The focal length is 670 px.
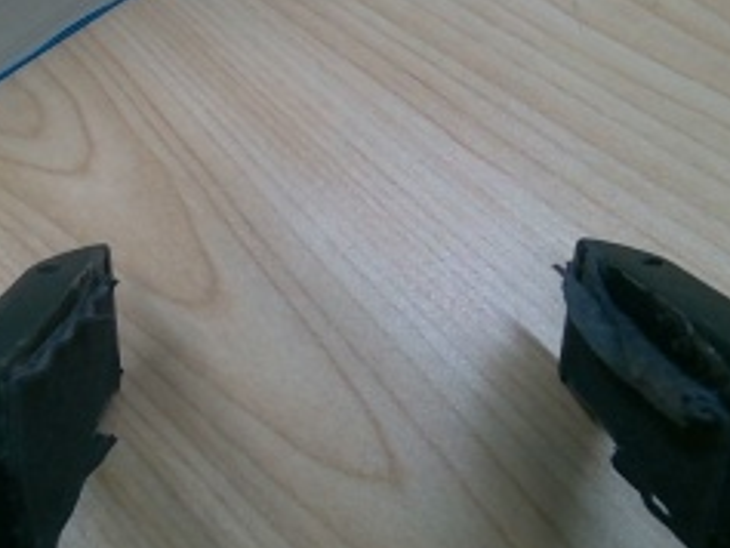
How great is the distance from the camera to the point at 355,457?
101 millimetres

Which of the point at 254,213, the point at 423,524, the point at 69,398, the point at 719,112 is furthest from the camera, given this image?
the point at 719,112

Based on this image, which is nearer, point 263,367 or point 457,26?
point 263,367

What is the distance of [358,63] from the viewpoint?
13.7cm

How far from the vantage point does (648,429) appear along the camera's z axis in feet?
0.256

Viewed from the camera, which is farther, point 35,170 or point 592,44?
point 592,44

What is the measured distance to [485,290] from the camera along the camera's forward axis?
116 mm

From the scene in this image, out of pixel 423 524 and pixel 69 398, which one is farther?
pixel 423 524

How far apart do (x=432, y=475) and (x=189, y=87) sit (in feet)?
0.279

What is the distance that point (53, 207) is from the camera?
11.4cm

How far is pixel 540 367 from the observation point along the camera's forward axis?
11.0 cm

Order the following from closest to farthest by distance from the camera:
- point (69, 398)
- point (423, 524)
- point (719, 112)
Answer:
point (69, 398) → point (423, 524) → point (719, 112)

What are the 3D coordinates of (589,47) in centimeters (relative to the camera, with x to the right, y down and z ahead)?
(4.7, -4.8, 14.4)

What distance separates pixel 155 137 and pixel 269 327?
45 millimetres

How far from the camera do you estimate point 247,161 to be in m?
0.123

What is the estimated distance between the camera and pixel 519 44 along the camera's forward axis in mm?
143

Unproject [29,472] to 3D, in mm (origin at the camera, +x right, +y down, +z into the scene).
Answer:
(-32, 19, 60)

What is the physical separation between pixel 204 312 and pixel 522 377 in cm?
5.1

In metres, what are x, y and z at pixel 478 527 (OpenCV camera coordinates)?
(0.016, 0.036, 0.098)

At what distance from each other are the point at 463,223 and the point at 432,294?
0.051 ft

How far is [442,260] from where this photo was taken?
11.7 cm

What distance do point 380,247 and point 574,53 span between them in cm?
6.4

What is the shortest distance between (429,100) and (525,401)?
6.1 cm
